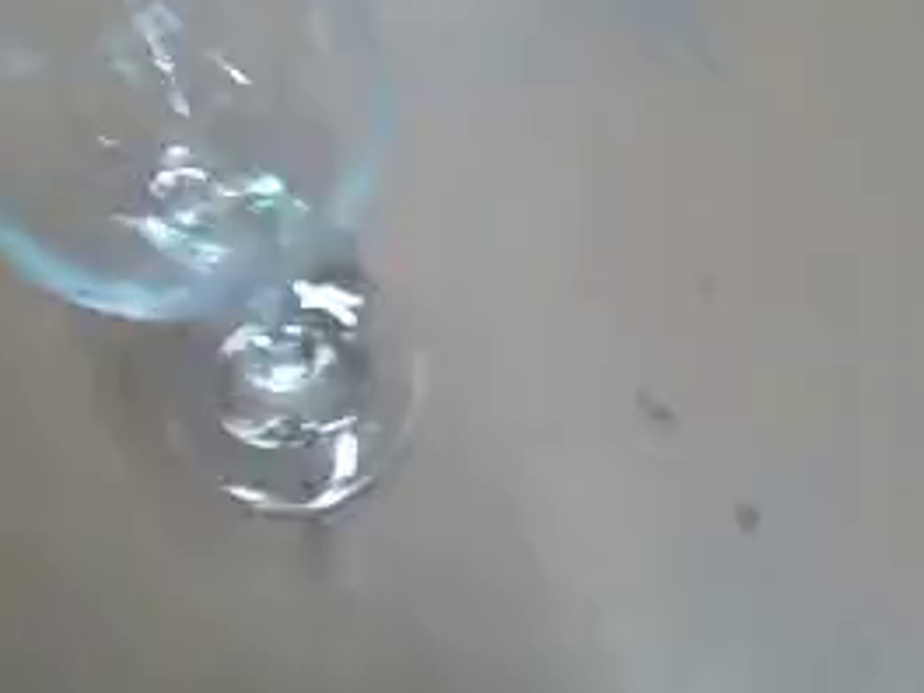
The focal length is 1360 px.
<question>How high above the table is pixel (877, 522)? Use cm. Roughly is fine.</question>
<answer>about 0 cm</answer>
